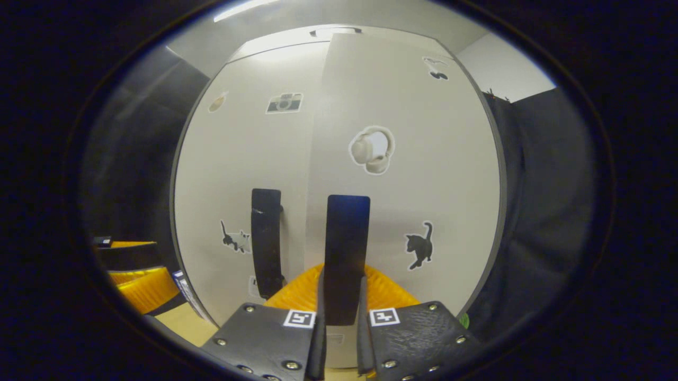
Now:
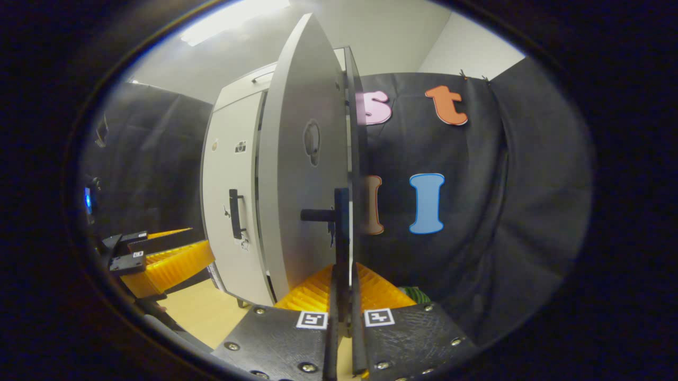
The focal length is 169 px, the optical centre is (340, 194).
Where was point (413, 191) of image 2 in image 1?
hidden
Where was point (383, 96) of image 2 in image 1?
hidden
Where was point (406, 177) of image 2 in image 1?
hidden
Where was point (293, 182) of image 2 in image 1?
moved
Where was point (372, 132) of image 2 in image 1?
hidden
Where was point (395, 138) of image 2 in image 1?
hidden
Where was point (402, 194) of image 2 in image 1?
hidden
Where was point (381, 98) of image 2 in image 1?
hidden
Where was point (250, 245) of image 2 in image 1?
hidden
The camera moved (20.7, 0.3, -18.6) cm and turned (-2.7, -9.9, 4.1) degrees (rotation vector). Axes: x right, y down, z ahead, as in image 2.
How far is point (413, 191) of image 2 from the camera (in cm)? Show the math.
Match in image 1: hidden, so can't triangulate
Estimated depth ≈ 63.6 cm
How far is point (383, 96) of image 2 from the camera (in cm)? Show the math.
Match in image 1: hidden, so can't triangulate
Estimated depth ≈ 65.5 cm
